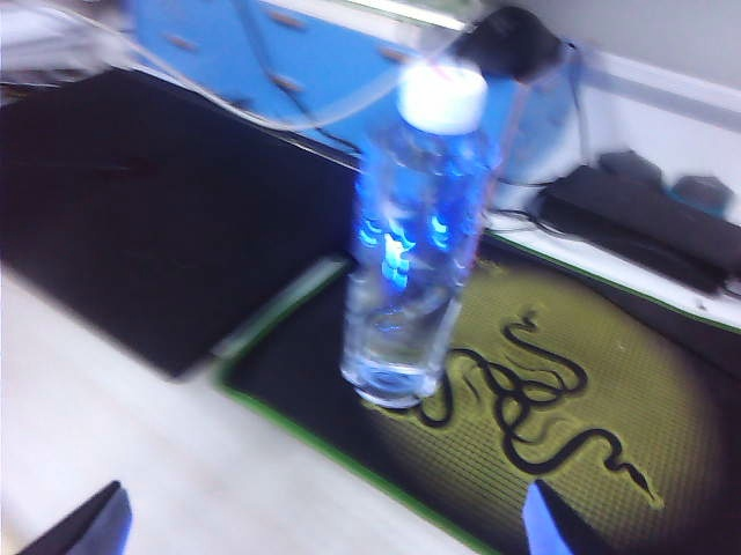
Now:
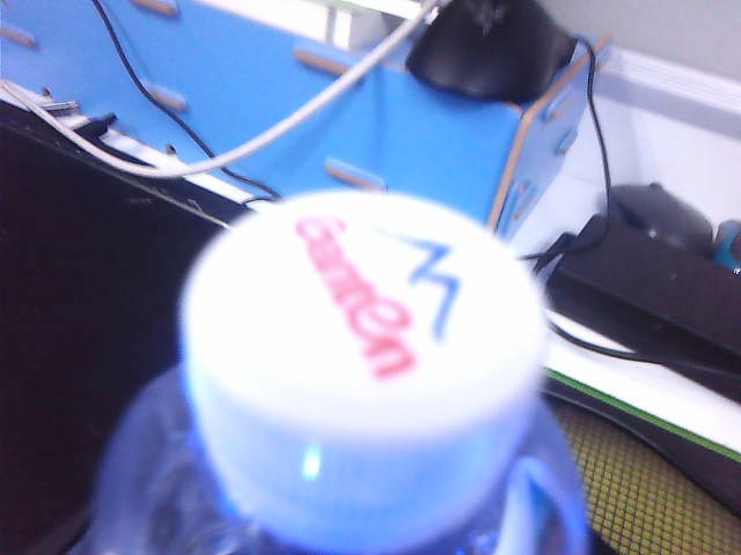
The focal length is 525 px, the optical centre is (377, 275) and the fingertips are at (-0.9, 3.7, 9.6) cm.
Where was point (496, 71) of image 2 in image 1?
[507, 60]
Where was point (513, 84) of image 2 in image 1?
[518, 69]
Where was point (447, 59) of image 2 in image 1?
[479, 54]
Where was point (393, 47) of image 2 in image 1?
[446, 48]
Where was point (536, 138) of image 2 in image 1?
[534, 104]
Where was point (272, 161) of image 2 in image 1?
[358, 126]
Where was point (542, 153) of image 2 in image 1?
[540, 118]
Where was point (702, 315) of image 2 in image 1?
[640, 219]
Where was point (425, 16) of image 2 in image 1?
[467, 29]
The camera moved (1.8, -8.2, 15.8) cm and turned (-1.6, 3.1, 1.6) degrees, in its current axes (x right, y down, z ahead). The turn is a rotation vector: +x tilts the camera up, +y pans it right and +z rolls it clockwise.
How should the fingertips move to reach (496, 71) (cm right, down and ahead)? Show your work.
Same point in image 1: (507, 60)
Lens distortion: small, but the parallax is too slight for a reliable depth
Depth by eye ≈ 23.7 cm
Right of the camera = (x - centre x) * depth / focal length = (496 - 377) * 23.7 / 525 = 5.4 cm
Down from the camera = (y - centre y) * depth / focal length = (71 - 275) * 23.7 / 525 = -9.2 cm
From the fingertips = (right, down, depth) - fingertips = (5.4, -9.2, 23.7) - (-0.9, 3.7, 9.6) = (6.3, -12.9, 14.1) cm
If I closed now, would that point be between the fingertips? no
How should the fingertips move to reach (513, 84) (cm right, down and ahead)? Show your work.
Same point in image 1: (518, 69)
Lens distortion: small, but the parallax is too slight for a reliable depth
Depth by eye ≈ 23.9 cm
Right of the camera = (x - centre x) * depth / focal length = (513 - 377) * 23.9 / 525 = 6.2 cm
Down from the camera = (y - centre y) * depth / focal length = (84 - 275) * 23.9 / 525 = -8.7 cm
From the fingertips = (right, down, depth) - fingertips = (6.2, -8.7, 23.9) - (-0.9, 3.7, 9.6) = (7.1, -12.4, 14.3) cm
If I closed now, would that point be between the fingertips? no
